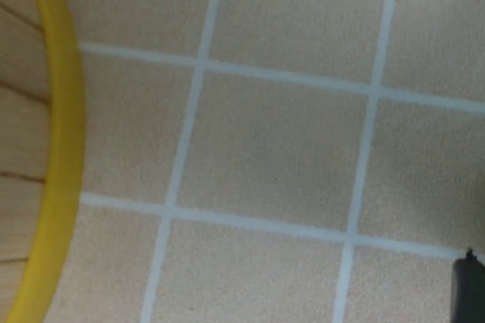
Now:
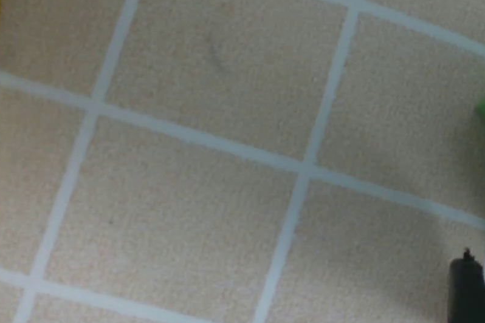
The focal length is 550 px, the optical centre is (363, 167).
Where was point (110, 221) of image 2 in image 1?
[192, 307]
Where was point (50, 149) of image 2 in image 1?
[136, 252]
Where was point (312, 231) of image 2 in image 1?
[363, 292]
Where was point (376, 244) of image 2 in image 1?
[421, 298]
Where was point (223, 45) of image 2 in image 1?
[266, 143]
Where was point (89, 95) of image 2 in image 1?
[162, 202]
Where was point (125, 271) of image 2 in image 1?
out of view
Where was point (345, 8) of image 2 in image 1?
[366, 95]
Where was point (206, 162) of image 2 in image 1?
[265, 244]
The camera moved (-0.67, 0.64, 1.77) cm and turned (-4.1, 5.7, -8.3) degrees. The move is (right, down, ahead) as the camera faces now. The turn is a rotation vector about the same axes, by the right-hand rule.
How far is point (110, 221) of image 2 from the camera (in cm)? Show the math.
Same point in image 1: (192, 307)
Lens distortion: small
With the camera's turn undone = (192, 307) rotated by (4.1, -5.7, 8.3) degrees = (117, 240)
Disparity in y = 240 - 221 = 19 px
Pixels from centre = 240 - 167 = 73 px
Depth = (focal length * move down - pixels from centre * move ahead) / disparity = (550 * 0.64 - 73 * 1.77) / 19 = (352 - 129.21) / 19 = 222.79 / 19 = 11.7 cm
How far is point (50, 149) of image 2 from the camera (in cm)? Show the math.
Same point in image 1: (136, 252)
Lens distortion: small
With the camera's turn undone = (136, 252) rotated by (4.1, -5.7, 8.3) degrees = (63, 176)
Disparity in y = 176 - 149 = 27 px
Pixels from centre = 176 - 167 = 9 px
Depth = (focal length * move down - pixels from centre * move ahead) / disparity = (550 * 0.64 - 9 * 1.77) / 27 = (352 - 15.93) / 27 = 336.07 / 27 = 12.4 cm
